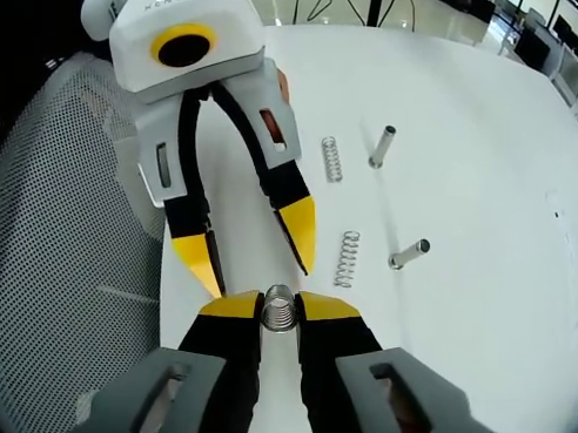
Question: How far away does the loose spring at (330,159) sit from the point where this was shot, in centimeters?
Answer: Roughly 27.6 cm

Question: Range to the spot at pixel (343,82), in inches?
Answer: Roughly 13.7 in

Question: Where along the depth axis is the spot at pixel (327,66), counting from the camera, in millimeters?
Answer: Roughly 367 mm

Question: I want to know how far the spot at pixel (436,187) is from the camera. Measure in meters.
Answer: Roughly 0.270 m

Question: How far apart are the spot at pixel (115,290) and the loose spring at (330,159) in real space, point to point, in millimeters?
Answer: Roughly 269 mm

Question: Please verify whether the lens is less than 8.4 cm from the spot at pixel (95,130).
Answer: No

